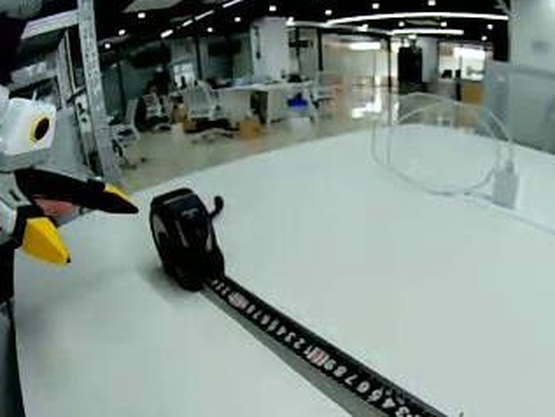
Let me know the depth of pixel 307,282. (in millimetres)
It's 326mm away.
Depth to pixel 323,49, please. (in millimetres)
That's 5570mm.
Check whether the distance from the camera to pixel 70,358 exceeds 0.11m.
yes
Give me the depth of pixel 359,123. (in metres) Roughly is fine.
I'd say 4.33m.
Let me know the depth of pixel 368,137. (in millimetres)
Depth: 895mm.
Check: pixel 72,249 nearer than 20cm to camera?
no
